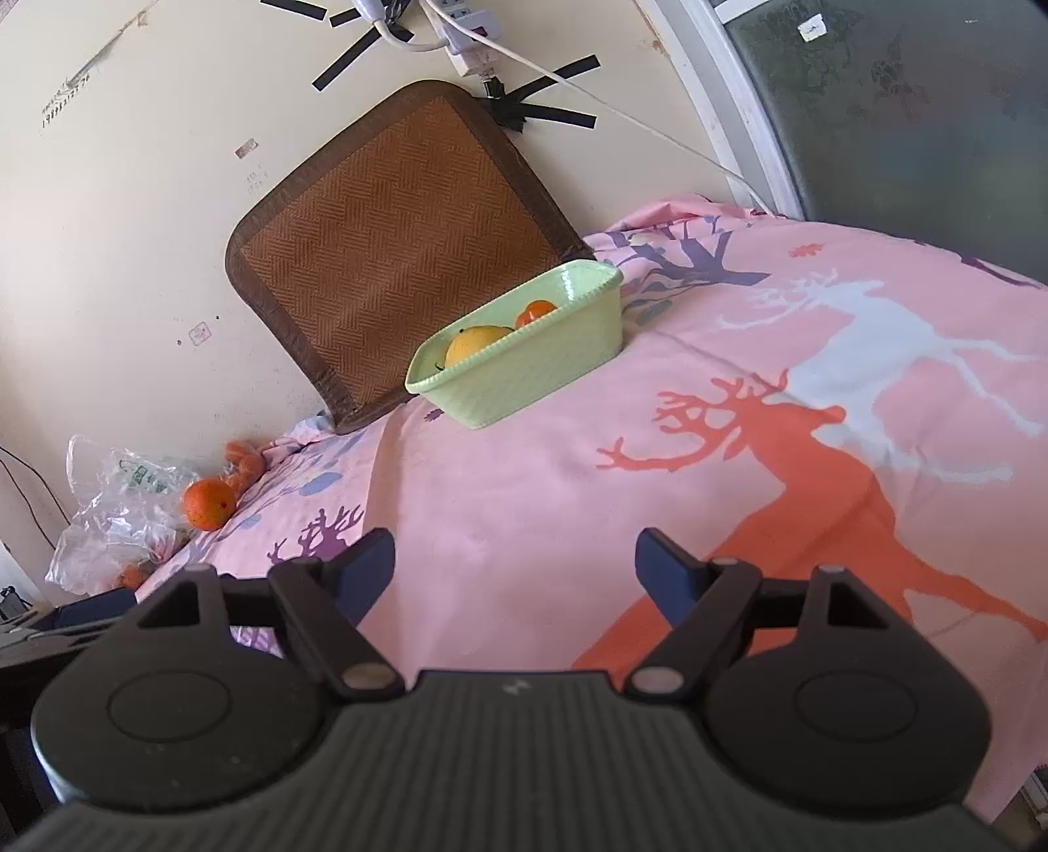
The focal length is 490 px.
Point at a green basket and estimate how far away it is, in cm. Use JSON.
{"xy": [569, 341], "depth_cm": 32.5}
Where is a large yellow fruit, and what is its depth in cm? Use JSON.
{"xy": [475, 338], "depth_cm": 33.9}
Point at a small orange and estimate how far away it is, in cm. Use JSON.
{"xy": [209, 501], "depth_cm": 48.1}
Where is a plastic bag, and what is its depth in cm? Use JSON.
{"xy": [129, 525], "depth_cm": 50.8}
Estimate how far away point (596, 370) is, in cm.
33.9
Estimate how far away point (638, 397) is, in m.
0.28
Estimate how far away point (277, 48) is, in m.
0.45
